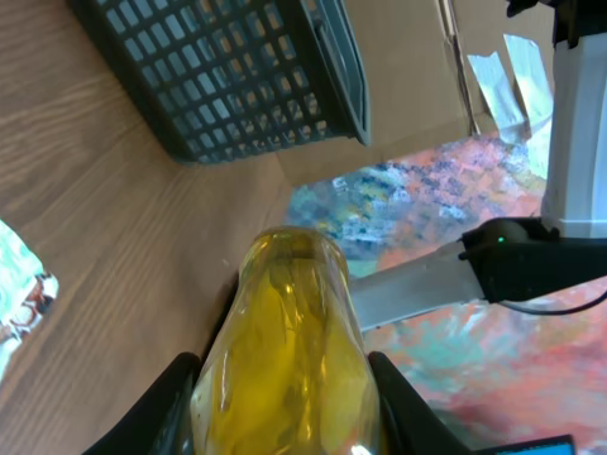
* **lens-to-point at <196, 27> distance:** 18.5 inches.
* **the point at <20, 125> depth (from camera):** 15.1 inches.
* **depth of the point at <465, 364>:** 54.3 inches.
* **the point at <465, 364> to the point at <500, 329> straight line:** 7.2 inches.
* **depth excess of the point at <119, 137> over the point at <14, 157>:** 5.6 inches.
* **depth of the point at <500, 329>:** 50.5 inches.
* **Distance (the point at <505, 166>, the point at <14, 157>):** 37.8 inches.
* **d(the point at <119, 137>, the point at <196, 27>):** 6.6 inches.
